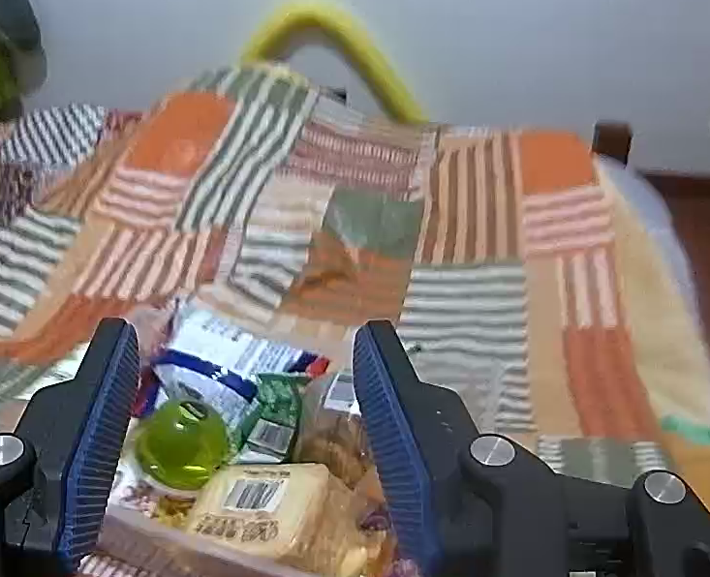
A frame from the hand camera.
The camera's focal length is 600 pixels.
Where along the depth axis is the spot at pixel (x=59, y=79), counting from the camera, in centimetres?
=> 166.9 cm
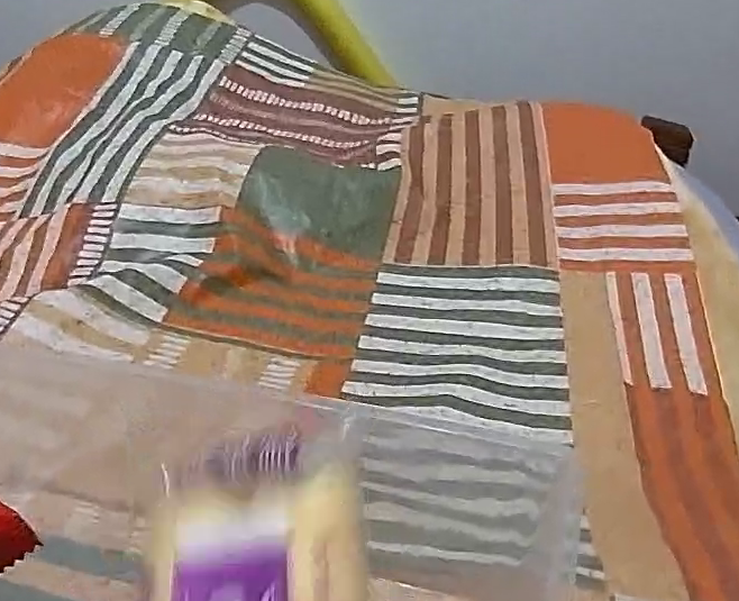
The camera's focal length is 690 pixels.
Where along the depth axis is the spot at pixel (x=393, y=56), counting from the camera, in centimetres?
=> 144.9 cm
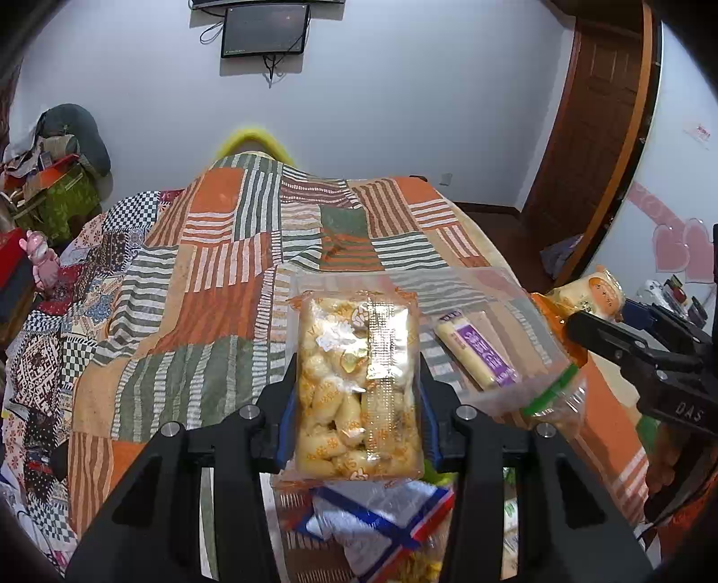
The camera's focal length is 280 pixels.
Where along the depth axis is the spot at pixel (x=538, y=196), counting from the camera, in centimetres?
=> 181.8 cm
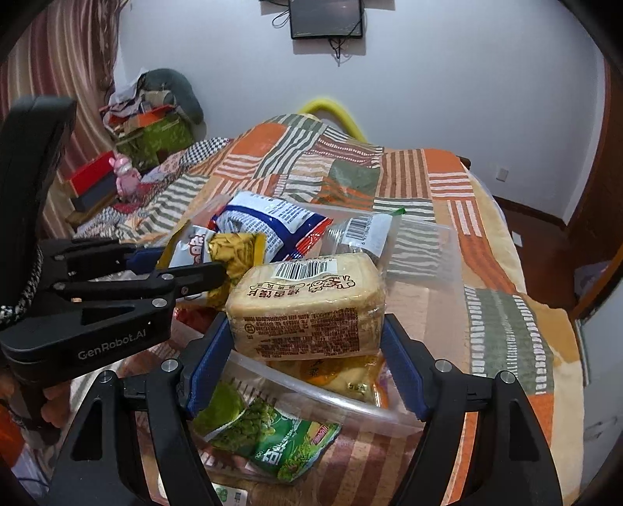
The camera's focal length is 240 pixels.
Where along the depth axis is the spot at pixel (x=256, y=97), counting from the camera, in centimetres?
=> 127.3 cm
